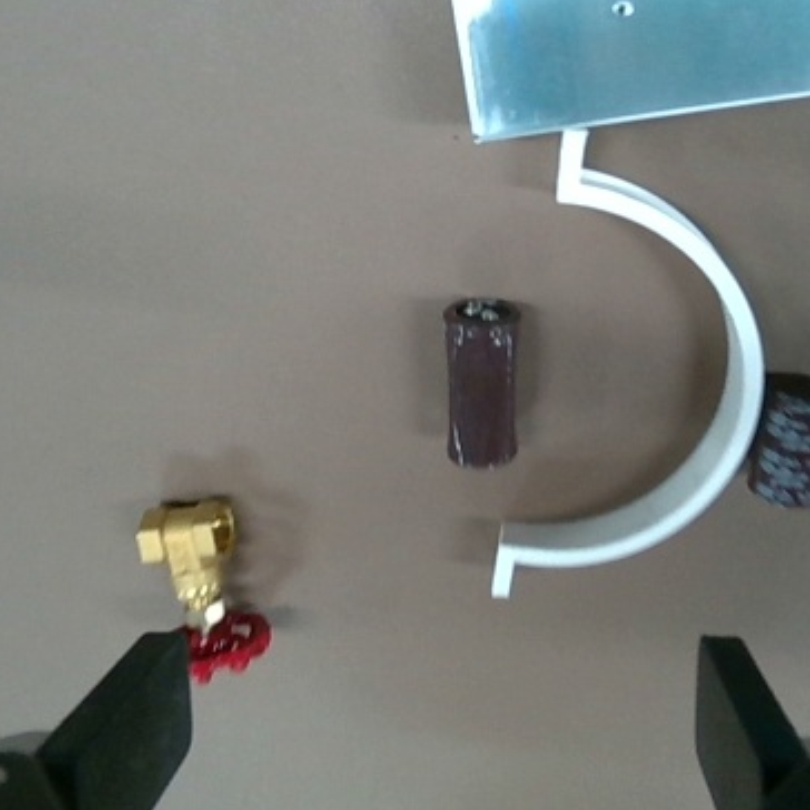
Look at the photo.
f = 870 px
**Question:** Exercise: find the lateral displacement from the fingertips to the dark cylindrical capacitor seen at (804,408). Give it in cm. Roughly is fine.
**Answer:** Right by 13 cm.

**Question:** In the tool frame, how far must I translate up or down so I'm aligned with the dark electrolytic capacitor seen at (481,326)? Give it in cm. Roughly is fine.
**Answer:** Up by 6 cm.

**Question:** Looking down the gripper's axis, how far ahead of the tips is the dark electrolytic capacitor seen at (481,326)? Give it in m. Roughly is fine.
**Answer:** Approx. 0.16 m.

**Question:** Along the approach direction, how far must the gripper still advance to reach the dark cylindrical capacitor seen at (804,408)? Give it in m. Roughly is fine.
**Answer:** Approx. 0.16 m.

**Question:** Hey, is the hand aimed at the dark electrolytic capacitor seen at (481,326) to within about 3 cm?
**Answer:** No.

